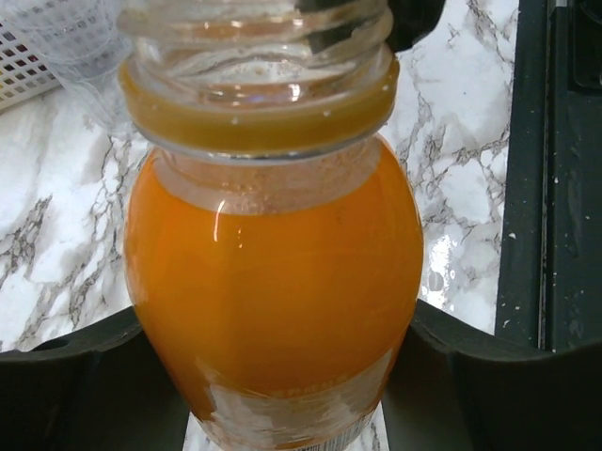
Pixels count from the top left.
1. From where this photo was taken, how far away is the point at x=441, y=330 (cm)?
8.4 centimetres
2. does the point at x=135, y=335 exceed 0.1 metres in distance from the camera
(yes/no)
no
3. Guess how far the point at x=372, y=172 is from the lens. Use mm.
68 millimetres
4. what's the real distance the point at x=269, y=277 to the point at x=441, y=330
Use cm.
4.7 centimetres
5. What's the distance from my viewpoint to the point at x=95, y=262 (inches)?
11.6 inches
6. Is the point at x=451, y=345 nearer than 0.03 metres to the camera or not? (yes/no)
no
